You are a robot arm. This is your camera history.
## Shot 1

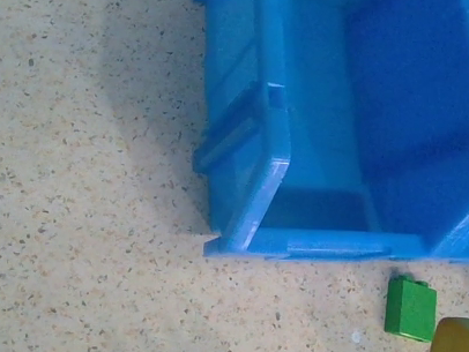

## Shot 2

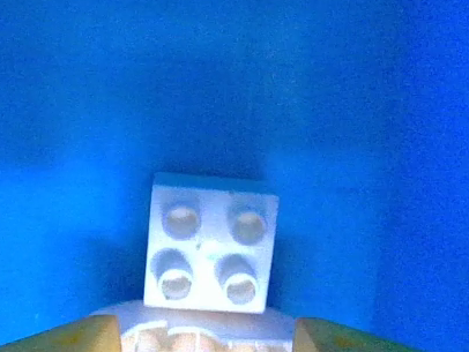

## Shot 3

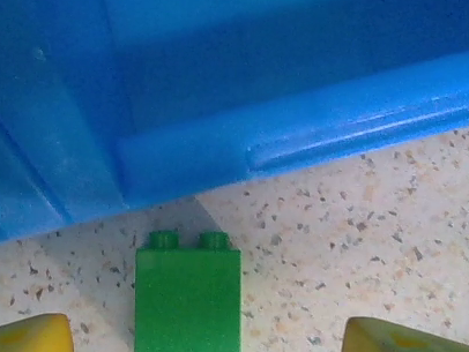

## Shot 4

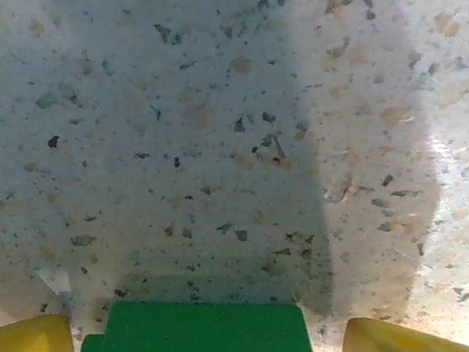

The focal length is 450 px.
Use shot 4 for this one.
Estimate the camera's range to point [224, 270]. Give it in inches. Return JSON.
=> {"result_in": 3.4}
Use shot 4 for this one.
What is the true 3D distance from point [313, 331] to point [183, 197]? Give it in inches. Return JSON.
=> {"result_in": 1.7}
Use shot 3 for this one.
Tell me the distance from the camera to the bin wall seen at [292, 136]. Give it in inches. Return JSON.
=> {"result_in": 3.8}
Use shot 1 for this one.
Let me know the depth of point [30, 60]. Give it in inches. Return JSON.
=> {"result_in": 11.1}
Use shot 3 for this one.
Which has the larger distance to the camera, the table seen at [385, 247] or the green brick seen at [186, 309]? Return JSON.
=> {"result": "table"}
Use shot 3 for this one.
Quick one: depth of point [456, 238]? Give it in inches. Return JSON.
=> {"result_in": 6.2}
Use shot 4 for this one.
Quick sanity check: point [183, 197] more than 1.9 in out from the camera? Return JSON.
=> {"result": true}
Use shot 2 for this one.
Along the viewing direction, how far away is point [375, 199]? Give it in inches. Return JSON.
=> {"result_in": 5.3}
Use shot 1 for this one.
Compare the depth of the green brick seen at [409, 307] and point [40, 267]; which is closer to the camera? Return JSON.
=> {"result": "point [40, 267]"}
